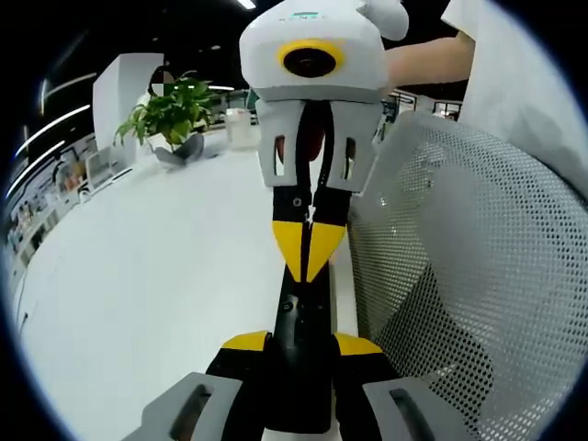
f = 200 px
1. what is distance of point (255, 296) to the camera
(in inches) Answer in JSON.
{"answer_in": 6.2}
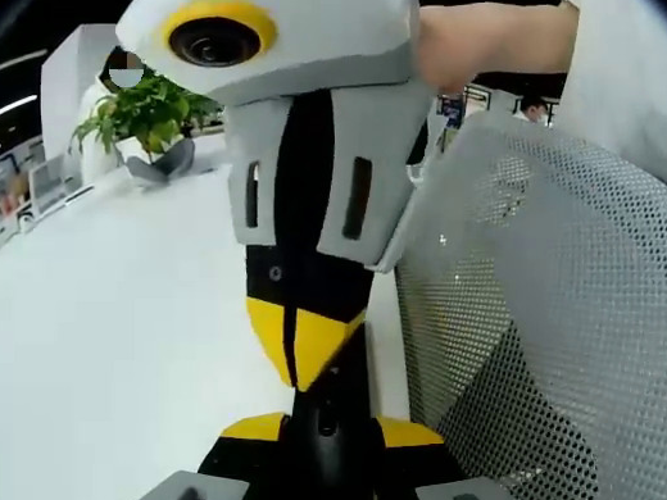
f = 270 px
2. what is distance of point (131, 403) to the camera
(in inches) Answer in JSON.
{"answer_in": 4.4}
